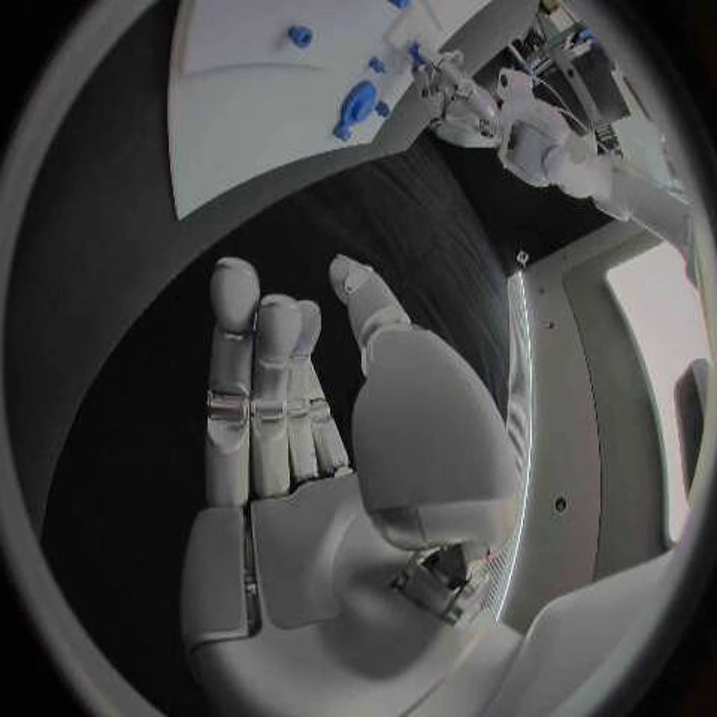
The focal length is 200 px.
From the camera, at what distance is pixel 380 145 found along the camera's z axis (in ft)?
1.296

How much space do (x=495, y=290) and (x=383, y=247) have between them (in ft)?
5.340

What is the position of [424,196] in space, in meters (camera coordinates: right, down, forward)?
(0.594, -1.066, 1.396)

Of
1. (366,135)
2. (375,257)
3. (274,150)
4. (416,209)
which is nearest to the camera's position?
(274,150)

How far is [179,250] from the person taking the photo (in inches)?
6.33

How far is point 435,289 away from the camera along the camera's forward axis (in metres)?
1.138

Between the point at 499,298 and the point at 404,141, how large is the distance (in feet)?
6.644

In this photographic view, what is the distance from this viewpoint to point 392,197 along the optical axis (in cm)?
112.5

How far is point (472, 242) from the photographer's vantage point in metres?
1.765

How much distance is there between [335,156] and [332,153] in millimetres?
18

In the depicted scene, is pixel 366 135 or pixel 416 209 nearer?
pixel 366 135

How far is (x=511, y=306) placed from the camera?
207.0cm

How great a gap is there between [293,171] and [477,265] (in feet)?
6.524

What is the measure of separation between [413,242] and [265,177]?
1105 millimetres

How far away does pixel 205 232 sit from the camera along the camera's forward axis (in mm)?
181

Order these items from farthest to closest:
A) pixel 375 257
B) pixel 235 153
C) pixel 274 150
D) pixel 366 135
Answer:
pixel 375 257, pixel 366 135, pixel 274 150, pixel 235 153

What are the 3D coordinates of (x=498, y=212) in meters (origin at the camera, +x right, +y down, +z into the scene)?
(2.026, -1.625, 2.103)

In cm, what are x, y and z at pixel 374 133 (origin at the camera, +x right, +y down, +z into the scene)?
(4.3, -35.9, 30.6)

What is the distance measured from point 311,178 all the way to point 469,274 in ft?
5.379

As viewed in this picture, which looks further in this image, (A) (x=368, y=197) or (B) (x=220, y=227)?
(A) (x=368, y=197)

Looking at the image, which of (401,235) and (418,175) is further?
(418,175)

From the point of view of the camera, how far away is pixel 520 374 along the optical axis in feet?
4.758

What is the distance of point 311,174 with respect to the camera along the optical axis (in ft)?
0.944
